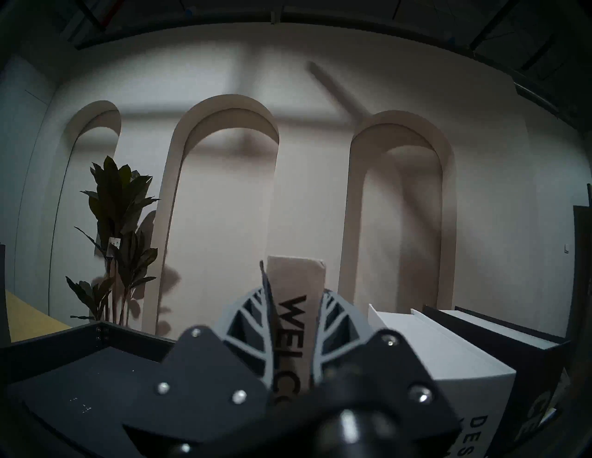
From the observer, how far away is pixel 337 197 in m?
1.48

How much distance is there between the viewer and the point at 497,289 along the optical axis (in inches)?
53.62

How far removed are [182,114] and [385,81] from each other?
1553 mm

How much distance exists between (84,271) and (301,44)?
102.15 inches

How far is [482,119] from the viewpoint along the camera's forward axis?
59.70 inches

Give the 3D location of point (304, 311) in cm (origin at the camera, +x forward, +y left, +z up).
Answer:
(12.3, -0.7, -4.5)

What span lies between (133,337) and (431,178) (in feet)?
6.54

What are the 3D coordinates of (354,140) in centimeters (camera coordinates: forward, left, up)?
(171.8, -48.5, 70.7)

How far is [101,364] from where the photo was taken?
1.170ft

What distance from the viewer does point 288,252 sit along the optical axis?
4.739ft

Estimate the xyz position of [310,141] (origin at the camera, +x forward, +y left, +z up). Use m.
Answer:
(1.526, -0.120, 0.611)

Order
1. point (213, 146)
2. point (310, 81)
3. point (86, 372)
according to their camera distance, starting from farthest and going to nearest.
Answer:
point (213, 146)
point (310, 81)
point (86, 372)

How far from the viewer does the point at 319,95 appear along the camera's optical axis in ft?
5.14

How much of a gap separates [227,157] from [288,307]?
5.893ft

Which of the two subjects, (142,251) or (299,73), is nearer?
(142,251)

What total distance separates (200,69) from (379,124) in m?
1.50

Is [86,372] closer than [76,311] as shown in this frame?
Yes

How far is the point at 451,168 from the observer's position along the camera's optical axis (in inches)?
60.50

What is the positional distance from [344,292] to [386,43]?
204.2 cm

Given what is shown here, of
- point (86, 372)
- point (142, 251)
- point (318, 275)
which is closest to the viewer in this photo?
point (318, 275)

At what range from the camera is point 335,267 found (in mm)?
1424

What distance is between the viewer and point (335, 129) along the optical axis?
5.027 ft

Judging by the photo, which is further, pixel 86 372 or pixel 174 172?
pixel 174 172
